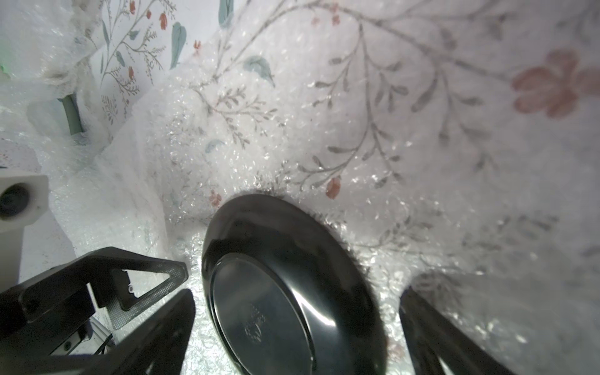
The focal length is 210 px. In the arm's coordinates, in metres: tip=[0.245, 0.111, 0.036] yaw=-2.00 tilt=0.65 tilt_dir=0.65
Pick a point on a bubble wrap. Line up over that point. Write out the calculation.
Bubble wrap: at (411, 116)
Spot straight below the gripper: (313, 287)
Gap right in the picture: about 0.035 m
Gap up in the picture: about 0.078 m
Picture right, in the arm's axes = (cos(yaw), sin(yaw)) = (cos(-2.00), sin(-2.00)) = (-0.416, -0.909)
Picture up, in the arm's axes = (-sin(yaw), cos(yaw)) = (0.909, -0.416)
Move = gap right * picture right + gap up * picture up = 0.035 * (-0.416, -0.909) + 0.078 * (0.909, -0.416) = (0.056, -0.064) m
Target = tip + move = (0.245, 0.111) + (0.056, -0.064) = (0.301, 0.047) m
Length of the move = sqrt(0.056^2 + (-0.064)^2) = 0.085 m
Lined up already (within 0.02 m)? 0.085 >= 0.02, so no
